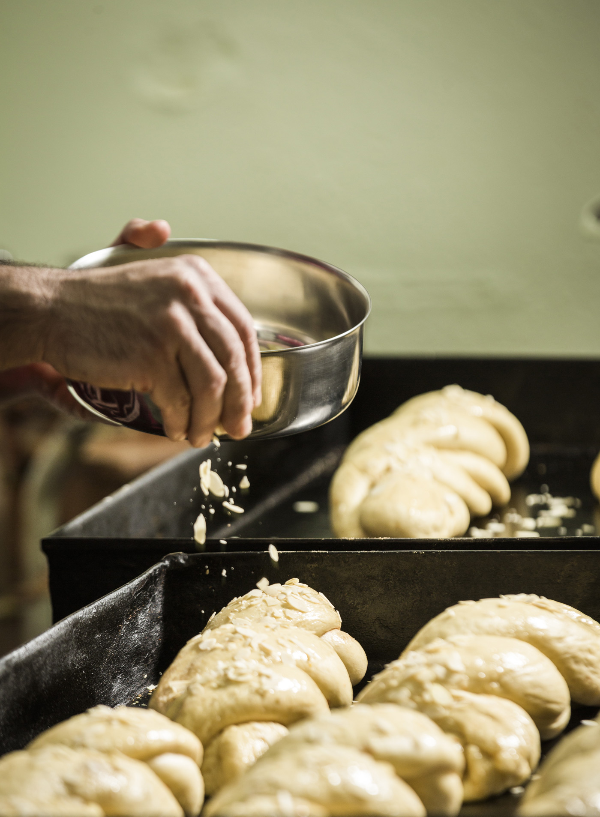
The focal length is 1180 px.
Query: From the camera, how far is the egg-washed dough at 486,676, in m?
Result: 0.679
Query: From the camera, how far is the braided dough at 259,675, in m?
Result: 0.679
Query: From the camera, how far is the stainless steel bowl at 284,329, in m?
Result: 0.874
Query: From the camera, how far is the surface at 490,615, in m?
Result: 0.736
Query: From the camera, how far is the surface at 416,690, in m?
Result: 0.667
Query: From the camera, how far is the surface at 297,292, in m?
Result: 0.864
